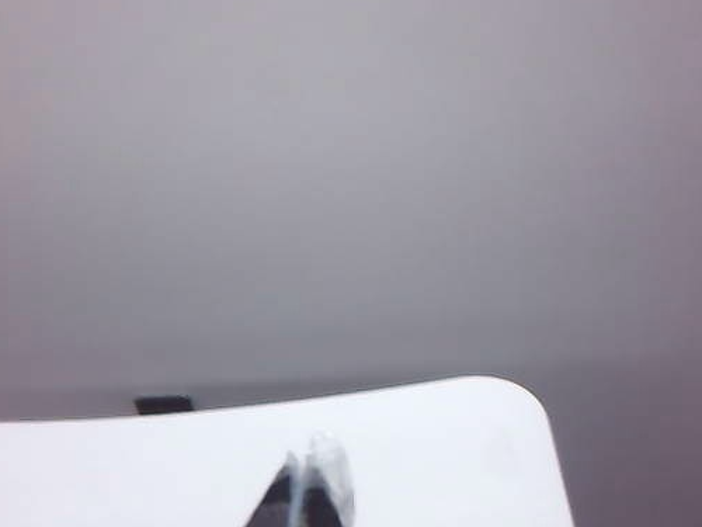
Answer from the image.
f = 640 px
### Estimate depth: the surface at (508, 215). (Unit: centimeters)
78.5

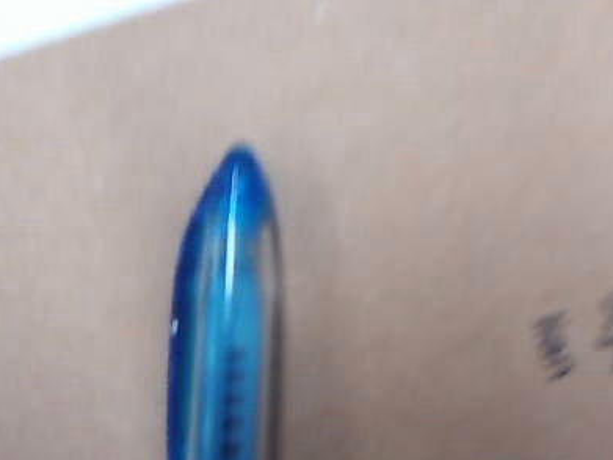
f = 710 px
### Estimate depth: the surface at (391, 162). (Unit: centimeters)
12.2

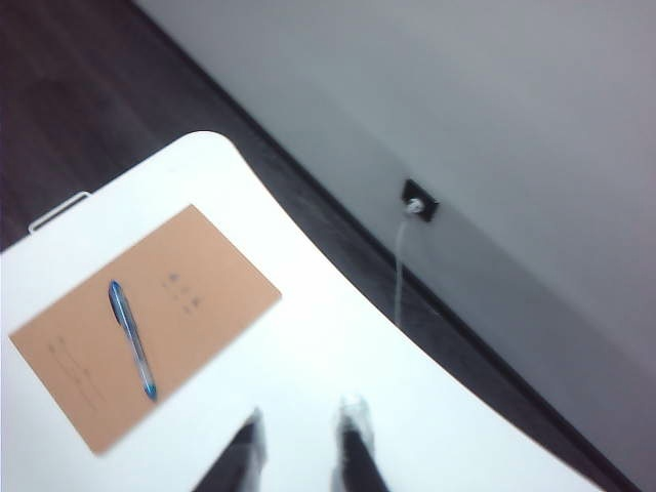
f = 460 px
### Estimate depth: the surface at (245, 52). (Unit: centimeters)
128.2

